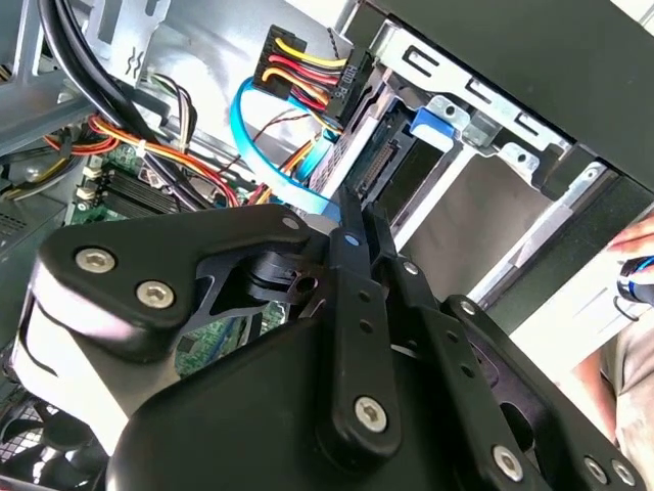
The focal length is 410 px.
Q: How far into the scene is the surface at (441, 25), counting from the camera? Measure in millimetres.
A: About 123 mm
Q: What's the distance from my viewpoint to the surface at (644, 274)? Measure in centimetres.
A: About 34.0 cm
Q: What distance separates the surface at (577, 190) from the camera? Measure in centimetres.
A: About 15.6 cm
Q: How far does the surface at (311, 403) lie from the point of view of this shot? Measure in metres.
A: About 0.070 m
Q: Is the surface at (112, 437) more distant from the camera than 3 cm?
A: Yes
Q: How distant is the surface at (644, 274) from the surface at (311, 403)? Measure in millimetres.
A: About 384 mm
